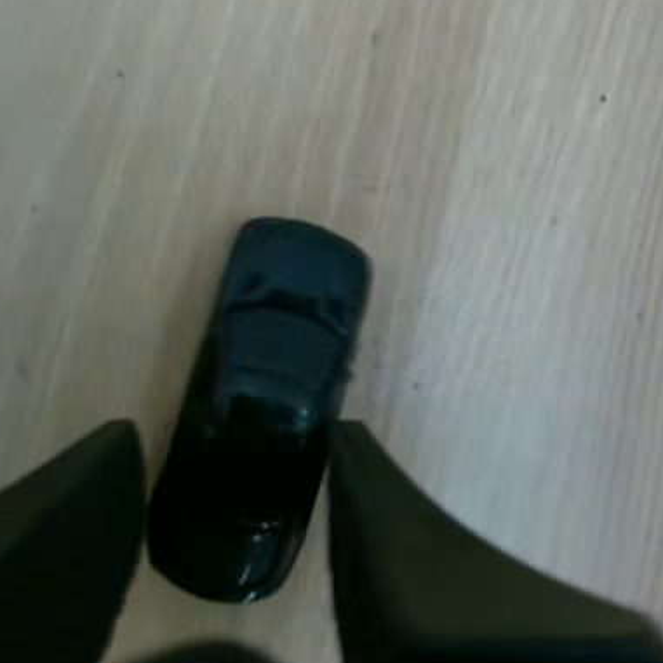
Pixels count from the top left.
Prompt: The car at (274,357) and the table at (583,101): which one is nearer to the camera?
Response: The car

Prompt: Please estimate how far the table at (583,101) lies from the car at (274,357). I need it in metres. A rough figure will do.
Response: 0.09 m

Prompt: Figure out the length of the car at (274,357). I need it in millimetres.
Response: 68 mm

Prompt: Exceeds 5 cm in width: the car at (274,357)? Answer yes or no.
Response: No

